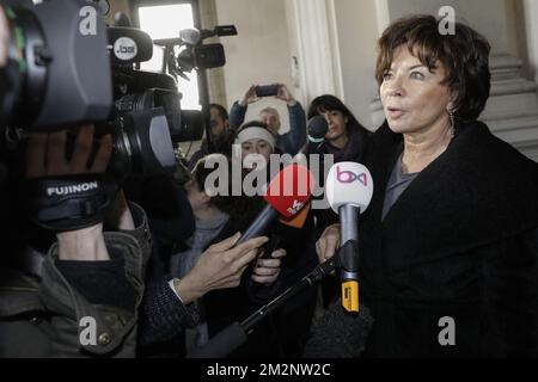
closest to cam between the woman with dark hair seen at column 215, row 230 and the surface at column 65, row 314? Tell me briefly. Closer: the surface at column 65, row 314
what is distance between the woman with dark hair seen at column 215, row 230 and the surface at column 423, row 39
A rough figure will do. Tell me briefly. roughly 0.9 m
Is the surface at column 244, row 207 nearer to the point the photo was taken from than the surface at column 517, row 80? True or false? True.
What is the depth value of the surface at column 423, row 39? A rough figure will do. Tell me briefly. Looks like 2.0 m.
